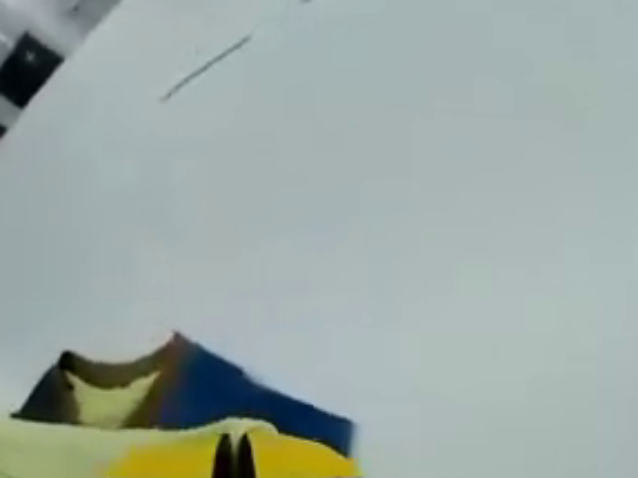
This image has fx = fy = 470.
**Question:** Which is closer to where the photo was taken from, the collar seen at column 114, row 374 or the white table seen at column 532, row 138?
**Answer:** the white table

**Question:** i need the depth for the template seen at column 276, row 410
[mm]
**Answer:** 181 millimetres

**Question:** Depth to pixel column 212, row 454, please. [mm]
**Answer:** 98 millimetres

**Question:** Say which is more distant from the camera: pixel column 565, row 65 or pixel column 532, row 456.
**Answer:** pixel column 565, row 65

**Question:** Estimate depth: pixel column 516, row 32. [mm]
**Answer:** 203 millimetres

